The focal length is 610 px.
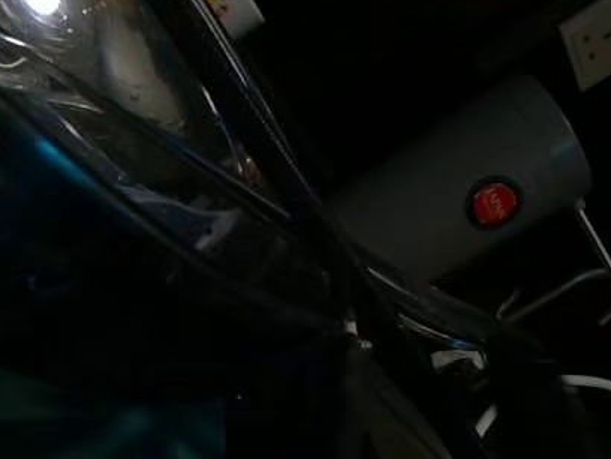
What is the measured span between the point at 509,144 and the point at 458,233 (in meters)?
0.09

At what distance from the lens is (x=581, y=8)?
0.59 m

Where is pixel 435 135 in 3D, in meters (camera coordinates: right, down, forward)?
(0.113, -0.081, 0.522)

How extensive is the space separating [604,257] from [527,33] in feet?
0.77

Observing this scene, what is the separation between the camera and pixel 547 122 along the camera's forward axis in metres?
0.49

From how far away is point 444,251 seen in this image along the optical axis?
1.724 ft

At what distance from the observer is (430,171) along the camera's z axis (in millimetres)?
510

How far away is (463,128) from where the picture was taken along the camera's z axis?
51.1cm

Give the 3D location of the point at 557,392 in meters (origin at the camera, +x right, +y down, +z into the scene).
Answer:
(0.034, 0.022, 0.079)

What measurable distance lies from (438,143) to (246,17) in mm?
187

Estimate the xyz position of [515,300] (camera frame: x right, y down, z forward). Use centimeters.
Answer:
(25.0, 8.5, 69.9)

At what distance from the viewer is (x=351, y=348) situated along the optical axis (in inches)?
3.52

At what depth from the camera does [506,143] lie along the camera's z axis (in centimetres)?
49.4

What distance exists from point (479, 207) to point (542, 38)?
21.4 centimetres

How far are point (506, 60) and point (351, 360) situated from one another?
57.7 cm

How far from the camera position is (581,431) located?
7.2cm

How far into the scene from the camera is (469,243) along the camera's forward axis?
52.6cm
